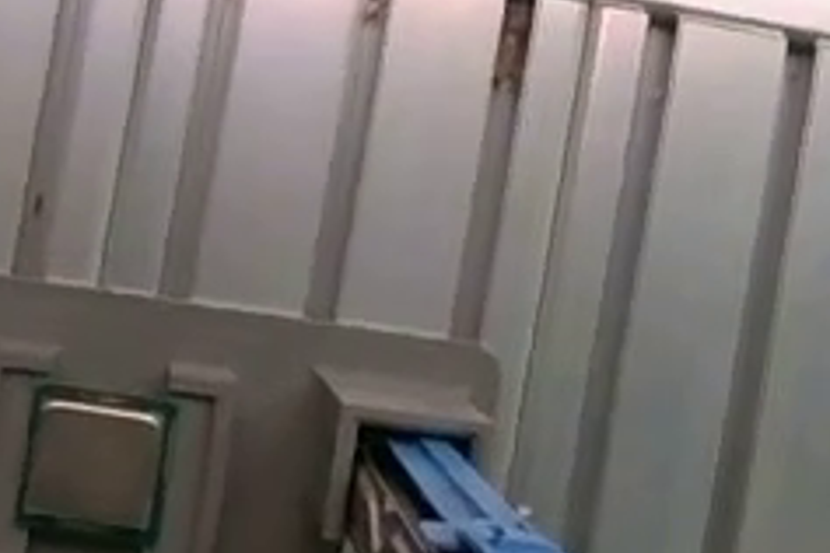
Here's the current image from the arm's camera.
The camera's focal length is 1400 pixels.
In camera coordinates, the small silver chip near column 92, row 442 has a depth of 35.4 centimetres.
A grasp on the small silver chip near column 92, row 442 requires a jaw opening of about 3.4 centimetres.
